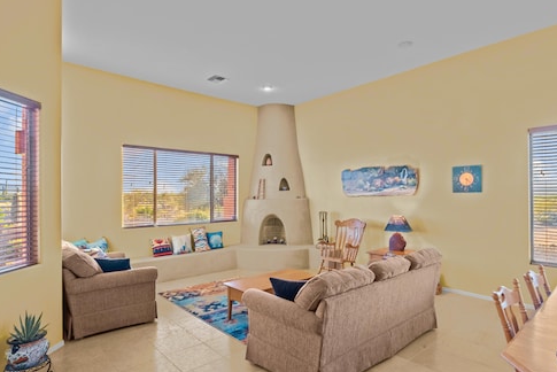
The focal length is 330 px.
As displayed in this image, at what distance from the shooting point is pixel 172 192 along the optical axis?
21.0 ft

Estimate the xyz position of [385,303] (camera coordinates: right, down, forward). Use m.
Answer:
(0.92, 1.01, 2.79)

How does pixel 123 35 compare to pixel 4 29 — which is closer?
pixel 4 29

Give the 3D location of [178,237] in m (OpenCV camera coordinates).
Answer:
(-1.84, 0.95, 6.14)

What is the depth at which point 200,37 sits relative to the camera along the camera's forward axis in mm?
4278

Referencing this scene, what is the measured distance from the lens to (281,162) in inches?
281

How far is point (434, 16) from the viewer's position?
12.3ft

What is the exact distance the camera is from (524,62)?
414cm

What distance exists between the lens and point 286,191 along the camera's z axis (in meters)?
7.08

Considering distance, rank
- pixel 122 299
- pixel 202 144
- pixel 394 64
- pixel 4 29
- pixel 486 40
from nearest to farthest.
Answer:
pixel 4 29
pixel 122 299
pixel 486 40
pixel 394 64
pixel 202 144

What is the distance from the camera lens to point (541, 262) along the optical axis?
3.99 metres

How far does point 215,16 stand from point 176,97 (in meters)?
2.83

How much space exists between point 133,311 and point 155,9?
3320 mm

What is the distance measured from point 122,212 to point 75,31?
2799mm

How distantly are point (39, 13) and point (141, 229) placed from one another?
11.8 ft

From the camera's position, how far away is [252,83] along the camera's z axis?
5921 millimetres

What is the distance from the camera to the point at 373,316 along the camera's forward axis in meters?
2.70

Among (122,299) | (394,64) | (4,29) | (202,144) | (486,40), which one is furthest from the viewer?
(202,144)

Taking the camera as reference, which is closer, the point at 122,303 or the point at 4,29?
the point at 4,29

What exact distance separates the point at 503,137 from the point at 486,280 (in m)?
1.93

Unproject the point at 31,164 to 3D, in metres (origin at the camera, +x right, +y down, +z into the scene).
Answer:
(-2.22, -0.19, 3.06)

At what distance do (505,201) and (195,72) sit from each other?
4876 mm

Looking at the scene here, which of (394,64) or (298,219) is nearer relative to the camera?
(394,64)
